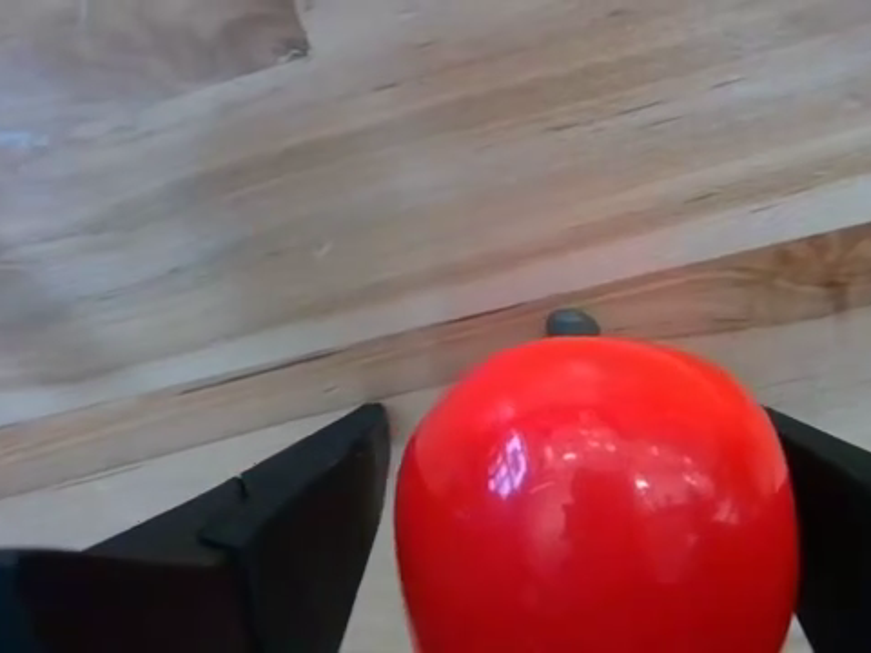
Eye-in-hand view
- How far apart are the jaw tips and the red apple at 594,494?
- 41 millimeters
